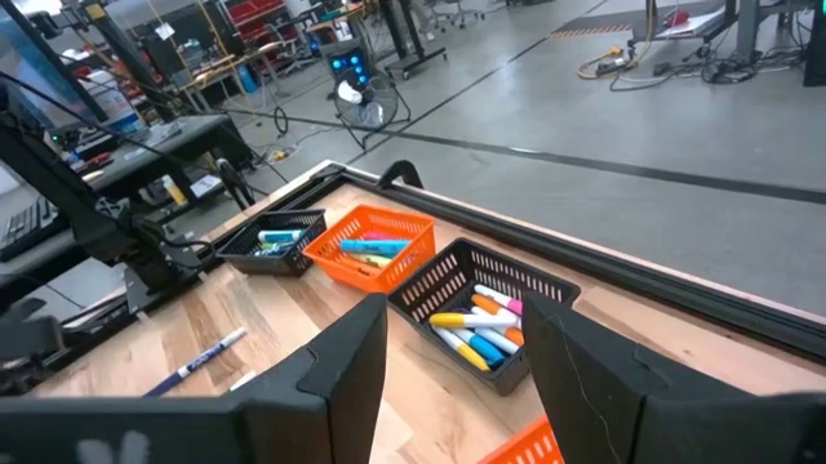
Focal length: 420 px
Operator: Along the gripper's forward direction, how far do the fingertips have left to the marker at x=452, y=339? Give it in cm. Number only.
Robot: 24.3
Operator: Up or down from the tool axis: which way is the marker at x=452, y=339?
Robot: down
